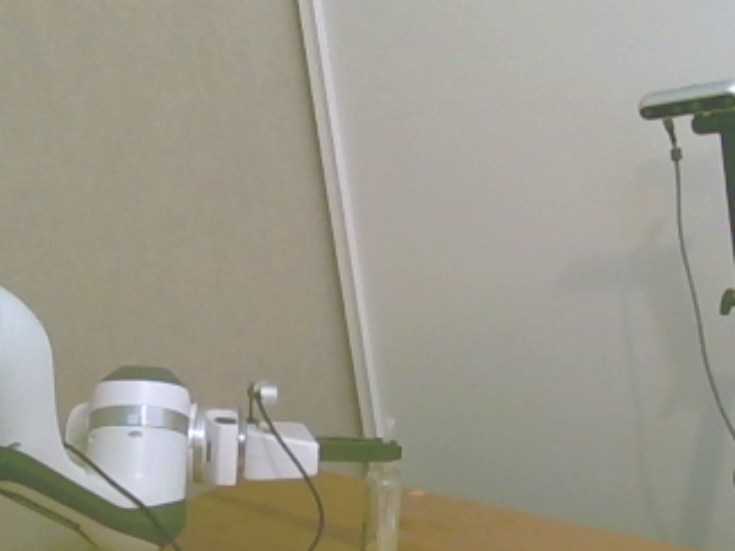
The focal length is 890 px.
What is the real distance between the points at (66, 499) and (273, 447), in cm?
21.8
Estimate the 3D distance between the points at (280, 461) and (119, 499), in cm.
16.9
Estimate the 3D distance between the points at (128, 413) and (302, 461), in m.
0.176
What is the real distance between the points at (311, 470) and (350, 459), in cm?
8.9
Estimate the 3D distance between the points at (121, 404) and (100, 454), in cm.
5.0
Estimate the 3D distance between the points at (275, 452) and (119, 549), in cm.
17.3
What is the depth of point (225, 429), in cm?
89.8
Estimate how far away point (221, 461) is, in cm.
89.9
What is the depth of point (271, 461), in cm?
89.4
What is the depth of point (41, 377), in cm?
69.4
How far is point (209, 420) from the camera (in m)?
0.942
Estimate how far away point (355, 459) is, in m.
0.986
